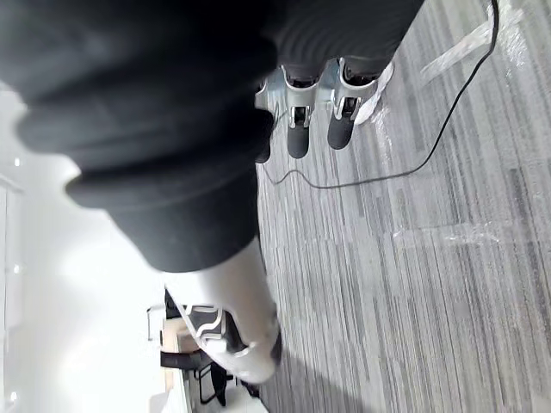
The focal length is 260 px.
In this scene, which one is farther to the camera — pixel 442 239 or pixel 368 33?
pixel 442 239

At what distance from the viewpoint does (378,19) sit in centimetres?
6.2

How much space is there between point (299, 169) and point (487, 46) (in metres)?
0.978

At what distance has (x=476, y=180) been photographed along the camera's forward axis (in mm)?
668

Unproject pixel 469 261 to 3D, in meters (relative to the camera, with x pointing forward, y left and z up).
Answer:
(0.687, -0.535, -0.118)

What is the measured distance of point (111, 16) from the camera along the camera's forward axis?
0.037m

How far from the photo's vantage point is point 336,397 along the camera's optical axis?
1.220 m

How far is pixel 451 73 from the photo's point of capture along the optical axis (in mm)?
718

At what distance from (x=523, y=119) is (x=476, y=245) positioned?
313mm

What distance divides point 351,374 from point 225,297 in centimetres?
129.2

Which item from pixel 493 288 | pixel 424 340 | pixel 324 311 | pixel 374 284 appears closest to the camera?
pixel 493 288

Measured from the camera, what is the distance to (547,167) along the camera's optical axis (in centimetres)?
53.8

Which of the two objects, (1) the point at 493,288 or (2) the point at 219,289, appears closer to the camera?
(2) the point at 219,289

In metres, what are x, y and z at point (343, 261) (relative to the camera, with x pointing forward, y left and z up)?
(1.160, -0.336, -0.198)

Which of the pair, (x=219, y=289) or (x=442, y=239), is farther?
(x=442, y=239)

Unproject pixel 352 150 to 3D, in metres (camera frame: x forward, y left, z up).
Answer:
(1.098, -0.358, 0.282)

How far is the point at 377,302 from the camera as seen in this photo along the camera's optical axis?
0.982 metres

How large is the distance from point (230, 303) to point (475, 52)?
0.917 meters

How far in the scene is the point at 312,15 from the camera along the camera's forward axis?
5.7cm

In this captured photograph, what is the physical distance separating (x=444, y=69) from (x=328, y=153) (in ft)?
1.896

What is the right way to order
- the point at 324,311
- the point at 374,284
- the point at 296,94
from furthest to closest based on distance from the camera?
the point at 324,311 > the point at 374,284 > the point at 296,94

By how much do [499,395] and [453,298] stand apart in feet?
0.789

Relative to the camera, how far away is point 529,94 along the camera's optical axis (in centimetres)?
56.1
